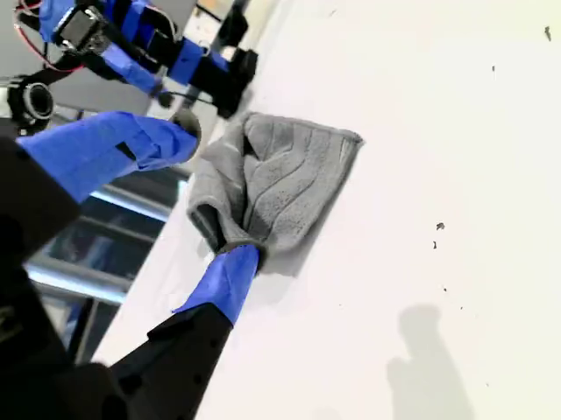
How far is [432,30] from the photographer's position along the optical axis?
0.212m

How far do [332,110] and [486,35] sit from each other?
0.373 ft

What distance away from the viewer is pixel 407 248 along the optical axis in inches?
6.79

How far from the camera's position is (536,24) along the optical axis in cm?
15.6

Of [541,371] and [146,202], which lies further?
[146,202]

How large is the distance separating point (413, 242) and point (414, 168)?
3.7 cm

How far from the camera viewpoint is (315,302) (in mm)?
212

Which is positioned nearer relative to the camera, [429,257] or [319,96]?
[429,257]

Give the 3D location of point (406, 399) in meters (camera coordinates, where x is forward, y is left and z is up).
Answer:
(0.148, -0.045, -0.071)

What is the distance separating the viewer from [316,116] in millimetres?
296

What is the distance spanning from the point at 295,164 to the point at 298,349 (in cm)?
10.4

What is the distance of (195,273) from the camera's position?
0.421m

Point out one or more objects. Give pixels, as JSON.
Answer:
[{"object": "towel", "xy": [280, 183]}]

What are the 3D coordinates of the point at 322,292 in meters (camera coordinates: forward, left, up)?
(0.211, -0.020, -0.044)

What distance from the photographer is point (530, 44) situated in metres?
0.155

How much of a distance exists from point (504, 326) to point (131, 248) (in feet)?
5.044

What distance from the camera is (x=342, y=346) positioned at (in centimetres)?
18.4
